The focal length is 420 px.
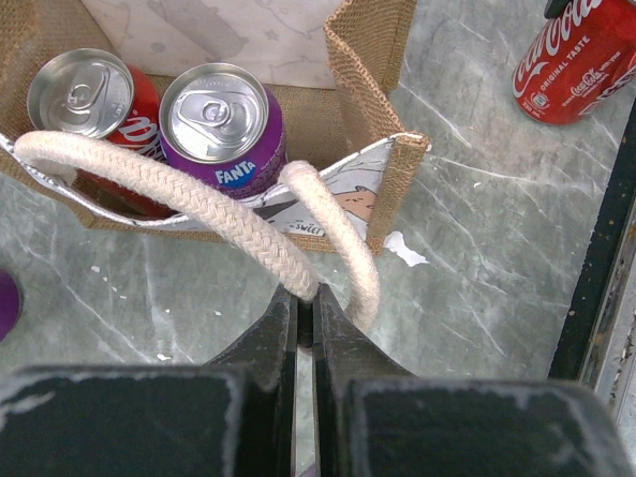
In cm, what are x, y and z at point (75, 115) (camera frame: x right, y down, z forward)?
(-12.0, -6.1, 20.5)

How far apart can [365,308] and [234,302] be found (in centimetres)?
17.3

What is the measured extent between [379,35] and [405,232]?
13.8cm

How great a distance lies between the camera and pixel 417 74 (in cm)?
33.5

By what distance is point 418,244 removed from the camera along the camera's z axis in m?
0.30

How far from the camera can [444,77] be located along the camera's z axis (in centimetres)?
33.4

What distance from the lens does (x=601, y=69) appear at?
0.25 m

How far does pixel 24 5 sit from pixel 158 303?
0.19m

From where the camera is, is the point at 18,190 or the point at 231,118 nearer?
the point at 231,118

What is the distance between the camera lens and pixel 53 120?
0.671 ft

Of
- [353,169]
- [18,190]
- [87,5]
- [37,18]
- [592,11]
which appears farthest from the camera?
[18,190]

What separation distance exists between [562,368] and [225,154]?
26.3cm

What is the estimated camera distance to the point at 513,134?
0.32 meters

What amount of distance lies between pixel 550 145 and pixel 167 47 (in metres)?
0.29

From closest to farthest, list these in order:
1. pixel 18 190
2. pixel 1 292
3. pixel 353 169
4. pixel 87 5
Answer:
pixel 353 169 → pixel 87 5 → pixel 1 292 → pixel 18 190

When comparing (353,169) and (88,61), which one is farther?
(88,61)

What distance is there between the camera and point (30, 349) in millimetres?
294

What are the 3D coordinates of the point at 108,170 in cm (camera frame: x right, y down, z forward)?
(-6.3, -2.0, 12.5)

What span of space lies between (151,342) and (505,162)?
291 mm

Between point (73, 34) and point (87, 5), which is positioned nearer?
point (73, 34)

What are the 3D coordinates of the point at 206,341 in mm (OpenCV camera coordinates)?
(-78, 72, 293)

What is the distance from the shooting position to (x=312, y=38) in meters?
0.28

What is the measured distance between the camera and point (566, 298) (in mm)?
295
